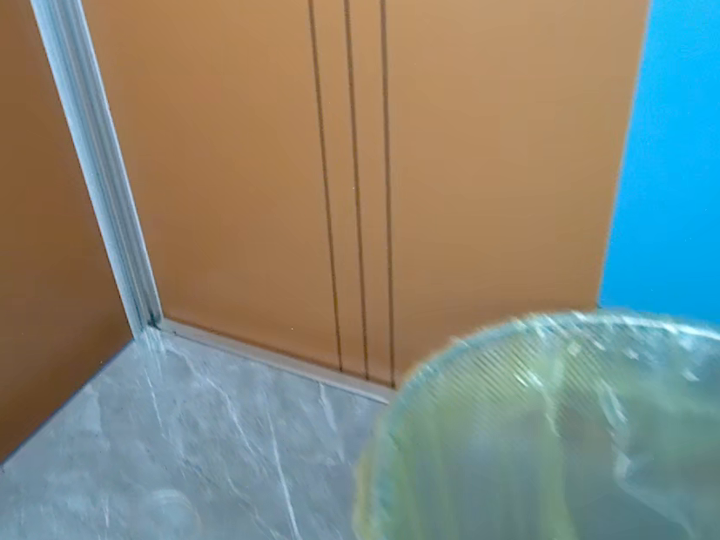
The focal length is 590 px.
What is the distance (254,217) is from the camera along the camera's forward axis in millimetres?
736

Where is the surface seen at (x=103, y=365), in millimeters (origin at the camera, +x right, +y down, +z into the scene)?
(-404, 139, 851)

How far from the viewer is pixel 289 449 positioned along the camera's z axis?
0.678 m

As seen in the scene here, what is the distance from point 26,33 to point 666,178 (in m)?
0.680

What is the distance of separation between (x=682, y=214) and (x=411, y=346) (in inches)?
11.94

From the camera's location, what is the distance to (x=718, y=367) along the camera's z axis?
38.6 centimetres

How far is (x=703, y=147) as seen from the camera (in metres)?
0.522

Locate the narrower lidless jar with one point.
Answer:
(172, 536)

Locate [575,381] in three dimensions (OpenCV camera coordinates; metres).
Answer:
(0.129, 0.066, 0.407)

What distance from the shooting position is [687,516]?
0.406 meters

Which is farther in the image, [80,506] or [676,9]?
[80,506]

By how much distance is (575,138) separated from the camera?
0.552 metres

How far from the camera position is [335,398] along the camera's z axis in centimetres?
74.4

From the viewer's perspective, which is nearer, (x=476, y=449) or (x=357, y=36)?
(x=476, y=449)

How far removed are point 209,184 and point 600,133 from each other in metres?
0.436

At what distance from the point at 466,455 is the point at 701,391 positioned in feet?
0.445

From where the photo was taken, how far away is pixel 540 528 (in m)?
0.421

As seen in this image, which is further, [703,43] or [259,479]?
[259,479]
